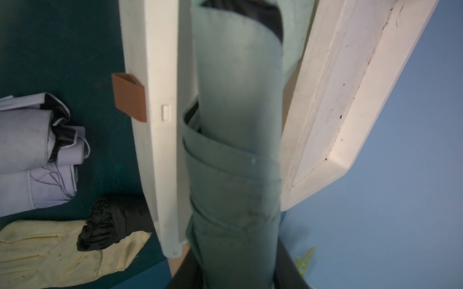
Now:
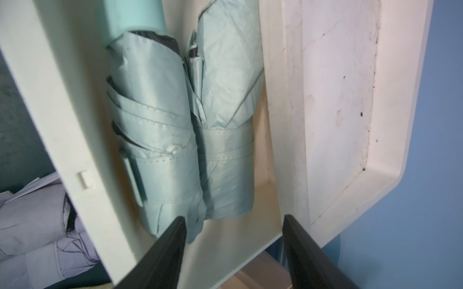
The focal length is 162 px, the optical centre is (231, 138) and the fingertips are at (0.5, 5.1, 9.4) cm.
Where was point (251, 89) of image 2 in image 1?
[287, 72]
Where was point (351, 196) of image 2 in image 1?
[315, 176]
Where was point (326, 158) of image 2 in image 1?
[312, 143]
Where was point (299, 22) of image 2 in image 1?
[344, 33]
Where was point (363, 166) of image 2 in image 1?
[326, 157]
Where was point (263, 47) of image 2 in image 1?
[309, 40]
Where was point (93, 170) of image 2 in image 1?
[173, 106]
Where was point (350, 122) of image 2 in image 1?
[333, 121]
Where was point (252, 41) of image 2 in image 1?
[301, 31]
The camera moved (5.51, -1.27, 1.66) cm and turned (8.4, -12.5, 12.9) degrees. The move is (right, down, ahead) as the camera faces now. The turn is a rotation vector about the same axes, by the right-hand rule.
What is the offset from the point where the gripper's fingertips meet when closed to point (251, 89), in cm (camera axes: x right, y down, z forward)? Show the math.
Same point in image 1: (287, 72)
Lens distortion: small
Corrected for the turn = (287, 72) rotated by (-8.4, 12.5, -12.9) degrees = (311, 78)
Shift in x = 311 - 251 = 60 px
Pixels from centre = 311 - 231 = 80 px
Depth = (focal length * move right - pixels from centre * move ahead) / shift = (162 * 5.51 - 80 * 1.66) / 60 = (892.62 - 132.8) / 60 = 759.82 / 60 = 12.7 cm
Right of the camera ~ 1.6 cm
Down from the camera ~ -3.6 cm
From the fingertips = (right, down, depth) - fingertips = (1.6, -3.6, 12.7) - (0.5, 5.1, 9.4) = (1.1, -8.7, 3.3) cm
Would closing now pinch that exact spot? no
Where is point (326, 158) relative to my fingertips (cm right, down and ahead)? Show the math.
Same point in image 1: (312, 143)
Lens distortion: small
Corrected for the turn = (312, 143) rotated by (-8.4, 12.5, -12.9) degrees = (365, 144)
Shift in x = 365 - 326 = 39 px
Pixels from centre = 365 - 231 = 134 px
Depth = (focal length * move right - pixels from centre * move ahead) / shift = (162 * 5.51 - 134 * 1.66) / 39 = (892.62 - 222.44) / 39 = 670.18 / 39 = 17.2 cm
Right of the camera = (x - centre x) * depth / focal length = (326 - 231) * 17.2 / 162 = 10.1 cm
Down from the camera = (y - centre y) * depth / focal length = (158 - 138) * 17.2 / 162 = 2.1 cm
From the fingertips = (right, down, depth) - fingertips = (10.1, 2.1, 17.2) - (0.5, 5.1, 9.4) = (9.6, -3.0, 7.8) cm
Would closing now pinch that exact spot? no
